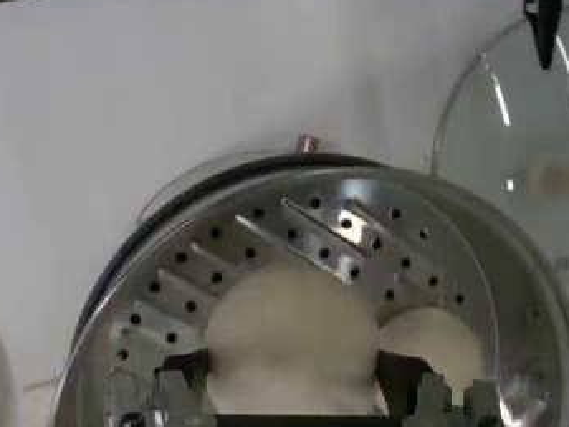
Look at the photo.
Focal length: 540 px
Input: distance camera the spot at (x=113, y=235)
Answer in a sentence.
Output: The distance from the camera to the spot at (x=113, y=235) comes out to 17.5 inches.
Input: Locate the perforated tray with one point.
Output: (x=212, y=268)
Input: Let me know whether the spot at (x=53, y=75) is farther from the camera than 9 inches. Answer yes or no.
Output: yes
